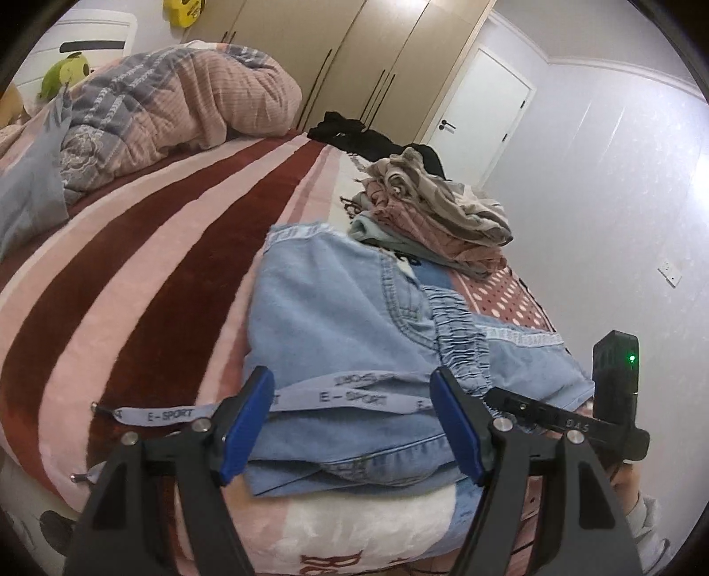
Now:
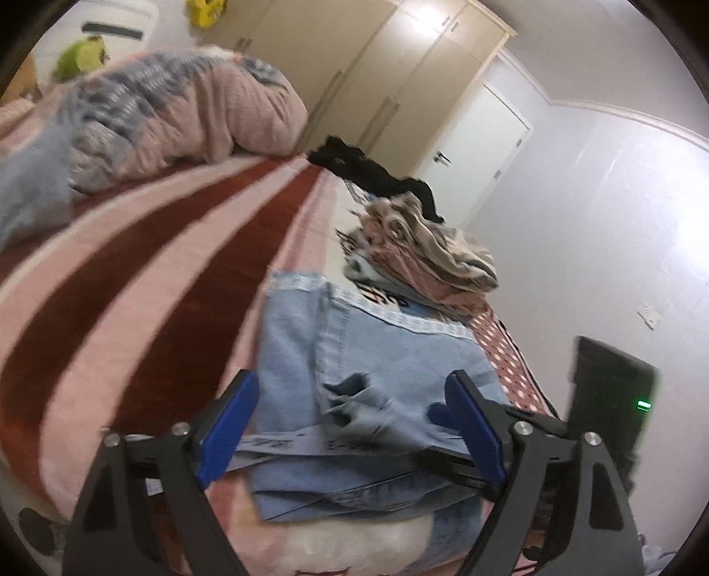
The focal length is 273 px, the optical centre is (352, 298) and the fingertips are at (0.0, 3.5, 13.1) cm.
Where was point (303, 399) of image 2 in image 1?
[295, 353]
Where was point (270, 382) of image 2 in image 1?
[260, 335]
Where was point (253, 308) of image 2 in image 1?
[249, 272]
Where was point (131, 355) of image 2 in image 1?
[123, 331]
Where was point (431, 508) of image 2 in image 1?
[453, 479]
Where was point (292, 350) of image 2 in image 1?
[286, 301]
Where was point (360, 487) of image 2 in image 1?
[361, 456]
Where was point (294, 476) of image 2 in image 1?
[286, 443]
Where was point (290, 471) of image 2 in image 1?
[281, 437]
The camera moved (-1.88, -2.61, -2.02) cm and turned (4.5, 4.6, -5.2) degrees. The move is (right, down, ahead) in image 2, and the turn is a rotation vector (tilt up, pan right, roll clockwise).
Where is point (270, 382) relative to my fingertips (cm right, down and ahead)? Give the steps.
Match in image 1: (260, 335)
Lens distortion: small
Without the rotation = (260, 335) rotated by (-4.5, -4.6, 5.2) degrees = (229, 349)
Parallax in x = 229 - 270 = -41 px
Pixels from centre = 229 - 352 = -123 px
Depth = (focal length × move right - pixels from centre × move ahead) / parallax = (273 × (-1.88) - (-123) × (-2.02)) / (-41) = (-513.24 - 248.46) / (-41) = -761.7 / (-41) = 18.6 cm
Right of the camera ≈ -6.0 cm
Down from the camera ≈ 6.1 cm
Offset = (right, down, depth) - fingertips = (-6.0, 6.1, 18.6) - (0.0, 3.5, 13.1) = (-6.0, 2.6, 5.5) cm
Would closing now pinch that exact spot? no
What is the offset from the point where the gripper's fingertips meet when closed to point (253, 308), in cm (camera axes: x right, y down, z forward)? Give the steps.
Match in image 1: (249, 272)
Lens distortion: small
Without the rotation = (249, 272) rotated by (-4.5, -4.6, 5.2) degrees = (226, 282)
Parallax in x = 226 - 253 = -27 px
Pixels from centre = 226 - 352 = -126 px
Depth = (focal length × move right - pixels from centre × move ahead) / parallax = (273 × (-1.88) - (-126) × (-2.02)) / (-27) = (-513.24 - 254.52) / (-27) = -767.76 / (-27) = 28.4 cm
Right of the camera ≈ -10.8 cm
Down from the camera ≈ 1.0 cm
Offset = (right, down, depth) - fingertips = (-10.8, 1.0, 28.4) - (0.0, 3.5, 13.1) = (-10.8, -2.5, 15.3) cm
Would closing now pinch that exact spot? no
